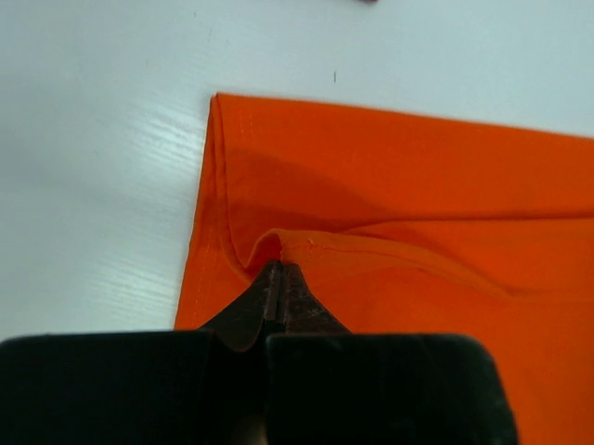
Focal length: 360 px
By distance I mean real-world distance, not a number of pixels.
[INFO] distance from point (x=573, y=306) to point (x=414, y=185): 170mm
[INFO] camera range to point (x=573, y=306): 285mm
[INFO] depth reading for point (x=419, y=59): 243mm
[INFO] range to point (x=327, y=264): 240mm
